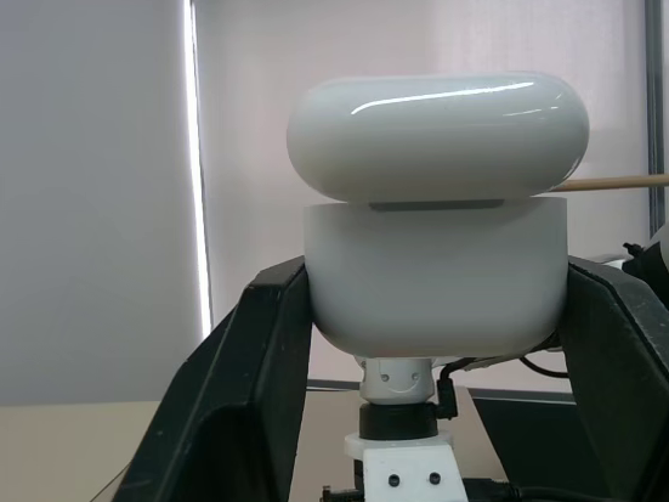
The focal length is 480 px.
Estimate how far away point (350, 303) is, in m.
0.09
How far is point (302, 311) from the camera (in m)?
0.09
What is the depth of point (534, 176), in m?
0.08
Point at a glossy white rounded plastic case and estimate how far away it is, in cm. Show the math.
Pixel: (500, 135)
Endpoints: (288, 142), (587, 133)
Apparent span = sqrt((587 - 288)**2 + (142 - 133)**2) = 299 px
True span ~ 4.8 cm
Depth = focal length * true span / apparent span = 480 * 4.8 / 299 = 7.7 cm
